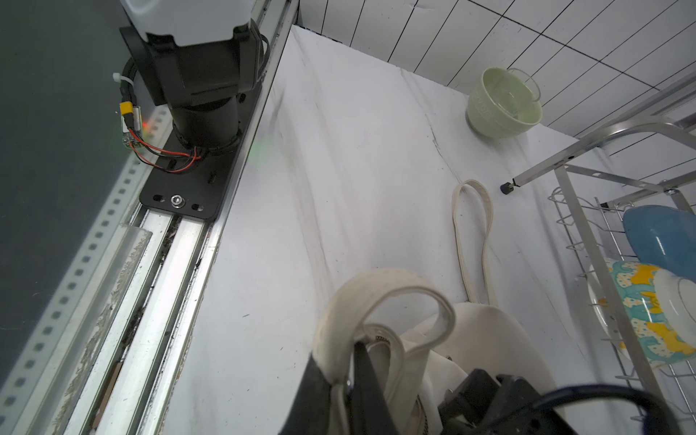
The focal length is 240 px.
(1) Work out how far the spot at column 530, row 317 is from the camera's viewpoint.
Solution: The camera is 31.6 cm from the spot at column 530, row 317.
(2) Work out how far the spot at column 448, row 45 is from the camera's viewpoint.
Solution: The camera is 45.1 cm from the spot at column 448, row 45.
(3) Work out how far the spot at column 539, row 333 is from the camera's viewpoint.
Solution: The camera is 31.1 cm from the spot at column 539, row 333.
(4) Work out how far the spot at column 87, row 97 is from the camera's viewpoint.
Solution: The camera is 26.0 cm from the spot at column 87, row 97.
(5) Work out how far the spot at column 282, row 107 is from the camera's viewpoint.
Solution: The camera is 32.8 cm from the spot at column 282, row 107.
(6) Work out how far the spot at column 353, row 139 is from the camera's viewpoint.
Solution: The camera is 34.2 cm from the spot at column 353, row 139.
